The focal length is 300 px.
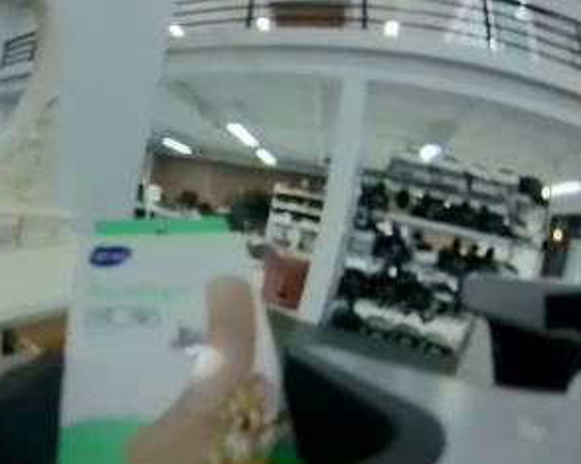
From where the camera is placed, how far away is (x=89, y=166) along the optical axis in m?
0.817

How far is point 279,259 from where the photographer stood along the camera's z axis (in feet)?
10.324

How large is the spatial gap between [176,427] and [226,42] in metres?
3.427

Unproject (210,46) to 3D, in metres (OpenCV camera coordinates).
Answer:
(-0.726, -2.005, 2.789)

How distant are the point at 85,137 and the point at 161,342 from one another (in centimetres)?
97.1

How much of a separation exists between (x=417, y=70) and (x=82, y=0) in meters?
2.848

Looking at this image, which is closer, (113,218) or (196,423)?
(196,423)

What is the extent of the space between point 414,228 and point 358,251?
0.615m

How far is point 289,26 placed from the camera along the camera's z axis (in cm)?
294.6

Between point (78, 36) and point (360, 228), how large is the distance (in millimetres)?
2744

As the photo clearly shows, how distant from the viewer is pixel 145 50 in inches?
38.62

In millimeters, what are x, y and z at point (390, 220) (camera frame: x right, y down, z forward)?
(946, -104, 2976)

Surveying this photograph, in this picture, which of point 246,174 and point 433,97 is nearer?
point 433,97

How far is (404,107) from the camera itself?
3.379 metres

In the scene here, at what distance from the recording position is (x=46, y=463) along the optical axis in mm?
51

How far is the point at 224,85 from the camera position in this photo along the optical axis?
3509mm

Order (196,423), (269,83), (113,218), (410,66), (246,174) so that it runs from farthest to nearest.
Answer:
(246,174), (269,83), (410,66), (113,218), (196,423)

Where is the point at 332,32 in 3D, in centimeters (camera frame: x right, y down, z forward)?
(53.1, -187.5, 265.8)

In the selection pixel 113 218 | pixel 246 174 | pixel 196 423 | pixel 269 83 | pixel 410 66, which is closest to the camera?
pixel 196 423

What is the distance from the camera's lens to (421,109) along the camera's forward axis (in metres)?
3.340

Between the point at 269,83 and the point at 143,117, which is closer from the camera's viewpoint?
the point at 143,117

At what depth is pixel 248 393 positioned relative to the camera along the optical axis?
8.4 centimetres

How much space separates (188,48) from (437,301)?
359.4cm
